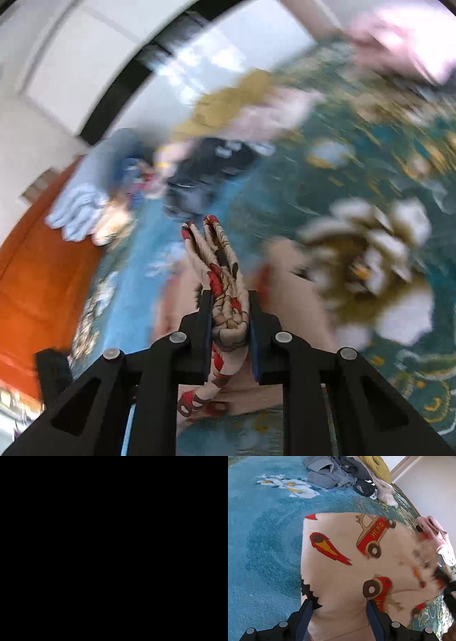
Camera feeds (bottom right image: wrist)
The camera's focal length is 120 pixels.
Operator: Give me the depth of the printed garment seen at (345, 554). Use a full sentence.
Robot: The printed garment seen at (345, 554) has a depth from the camera of 0.146 m.
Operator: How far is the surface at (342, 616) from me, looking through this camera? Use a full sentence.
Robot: In this image, the depth of the surface at (342, 616) is roughly 0.108 m.
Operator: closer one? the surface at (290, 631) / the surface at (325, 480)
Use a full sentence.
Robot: Looking at the surface at (290, 631) and the surface at (325, 480), the camera sits closer to the surface at (290, 631).
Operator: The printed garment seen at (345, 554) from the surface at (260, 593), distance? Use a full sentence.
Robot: The actual distance between the printed garment seen at (345, 554) and the surface at (260, 593) is close to 0.115 m.
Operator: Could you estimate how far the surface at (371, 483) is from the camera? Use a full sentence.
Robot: The surface at (371, 483) has a depth from the camera of 0.383 m.
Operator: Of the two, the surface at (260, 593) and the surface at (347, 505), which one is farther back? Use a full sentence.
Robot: Comparing how far the surface at (260, 593) and the surface at (347, 505) are from the camera, the farther is the surface at (347, 505).
